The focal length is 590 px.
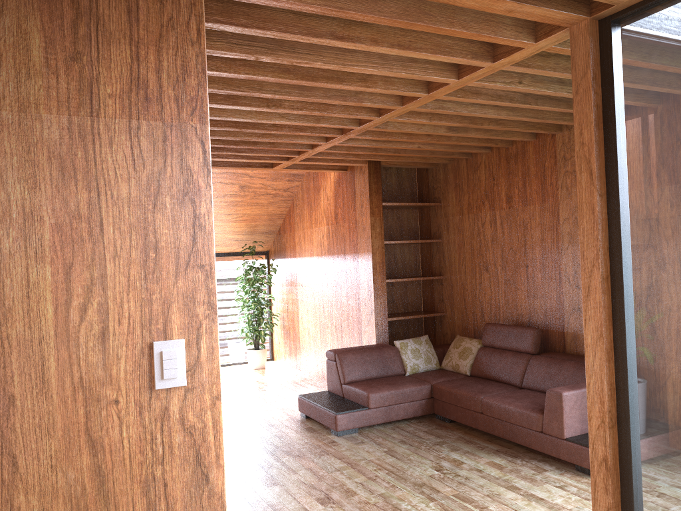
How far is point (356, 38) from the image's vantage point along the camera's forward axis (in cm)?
254

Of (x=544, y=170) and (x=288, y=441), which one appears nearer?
(x=288, y=441)

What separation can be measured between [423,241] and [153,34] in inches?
182

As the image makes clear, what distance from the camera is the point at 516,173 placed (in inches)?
201

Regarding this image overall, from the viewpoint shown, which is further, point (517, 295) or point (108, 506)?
point (517, 295)

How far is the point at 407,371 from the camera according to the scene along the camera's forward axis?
5.34 metres

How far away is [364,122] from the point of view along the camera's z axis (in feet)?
13.3

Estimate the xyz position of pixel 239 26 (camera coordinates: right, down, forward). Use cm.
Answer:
(-43, -91, 230)

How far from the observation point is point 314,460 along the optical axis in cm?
406

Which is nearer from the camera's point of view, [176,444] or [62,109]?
[62,109]

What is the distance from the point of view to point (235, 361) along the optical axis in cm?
815

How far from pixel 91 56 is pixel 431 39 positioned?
65.9 inches

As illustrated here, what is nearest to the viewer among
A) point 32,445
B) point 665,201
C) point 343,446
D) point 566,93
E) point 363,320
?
point 32,445

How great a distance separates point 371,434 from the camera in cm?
461

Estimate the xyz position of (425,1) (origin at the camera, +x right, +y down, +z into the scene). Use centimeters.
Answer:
(30, -103, 237)

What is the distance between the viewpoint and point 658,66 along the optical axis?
2208 mm

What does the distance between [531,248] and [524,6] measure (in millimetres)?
3015

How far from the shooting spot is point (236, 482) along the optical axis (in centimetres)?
372

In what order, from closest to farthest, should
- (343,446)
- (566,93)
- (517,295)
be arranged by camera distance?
(566,93) → (343,446) → (517,295)

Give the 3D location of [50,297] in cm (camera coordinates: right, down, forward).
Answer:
(-74, 9, 145)

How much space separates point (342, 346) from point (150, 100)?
5.01m

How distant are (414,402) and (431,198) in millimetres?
2288

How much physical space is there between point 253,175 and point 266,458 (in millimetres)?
3622
